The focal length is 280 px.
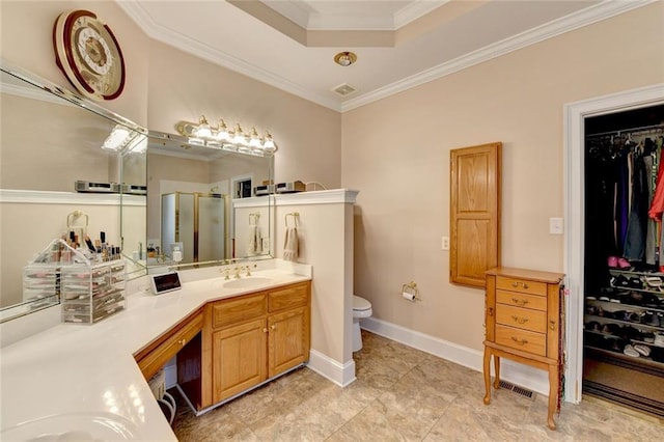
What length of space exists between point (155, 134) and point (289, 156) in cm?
126

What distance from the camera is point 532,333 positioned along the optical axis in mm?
1817

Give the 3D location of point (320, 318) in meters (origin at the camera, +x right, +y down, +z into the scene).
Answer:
(-0.10, 0.84, 2.41)

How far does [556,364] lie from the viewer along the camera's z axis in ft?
5.68

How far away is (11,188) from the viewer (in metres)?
1.16

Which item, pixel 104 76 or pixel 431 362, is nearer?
pixel 104 76

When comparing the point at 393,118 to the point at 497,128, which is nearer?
the point at 497,128

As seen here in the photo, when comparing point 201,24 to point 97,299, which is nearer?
point 97,299

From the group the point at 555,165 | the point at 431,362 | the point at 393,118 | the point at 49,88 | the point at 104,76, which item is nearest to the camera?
the point at 49,88

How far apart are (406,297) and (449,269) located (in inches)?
21.0

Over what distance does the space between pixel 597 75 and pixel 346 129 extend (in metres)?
2.30

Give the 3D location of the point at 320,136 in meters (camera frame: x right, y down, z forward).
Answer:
(-0.14, -1.00, 3.31)

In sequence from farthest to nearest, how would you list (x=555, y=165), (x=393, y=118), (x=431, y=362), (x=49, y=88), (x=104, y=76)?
(x=393, y=118) → (x=431, y=362) → (x=555, y=165) → (x=104, y=76) → (x=49, y=88)

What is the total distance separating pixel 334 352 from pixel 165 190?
1864mm

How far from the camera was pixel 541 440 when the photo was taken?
5.46ft

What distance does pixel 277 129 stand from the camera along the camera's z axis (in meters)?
2.90

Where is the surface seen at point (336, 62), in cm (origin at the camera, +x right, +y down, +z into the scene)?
(4, -145, 256)

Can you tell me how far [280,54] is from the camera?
2.46 metres

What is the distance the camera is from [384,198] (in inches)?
123

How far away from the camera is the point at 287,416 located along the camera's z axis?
1865 mm

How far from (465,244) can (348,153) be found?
177 cm

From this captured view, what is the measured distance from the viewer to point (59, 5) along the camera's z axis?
1.47 meters

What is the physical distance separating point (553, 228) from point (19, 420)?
2.84m
